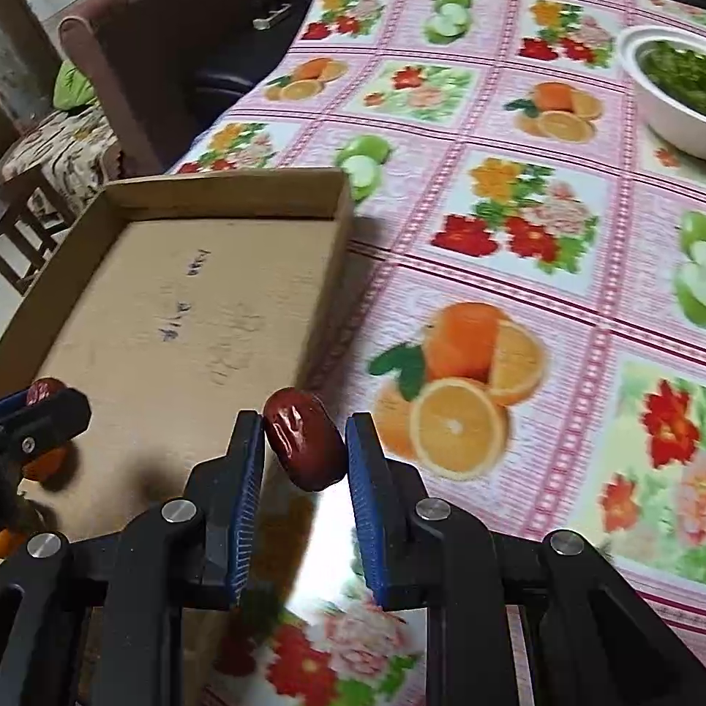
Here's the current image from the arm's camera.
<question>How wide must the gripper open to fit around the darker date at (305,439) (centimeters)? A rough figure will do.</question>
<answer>I'd estimate 2 centimeters.</answer>
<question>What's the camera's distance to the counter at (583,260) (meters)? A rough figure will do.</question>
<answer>Looks like 0.21 meters.</answer>
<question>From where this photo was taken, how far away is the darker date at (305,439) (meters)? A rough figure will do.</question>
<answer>Roughly 0.11 meters.</answer>
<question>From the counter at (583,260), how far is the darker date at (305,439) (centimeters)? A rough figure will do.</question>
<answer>Best guess: 19 centimeters.</answer>
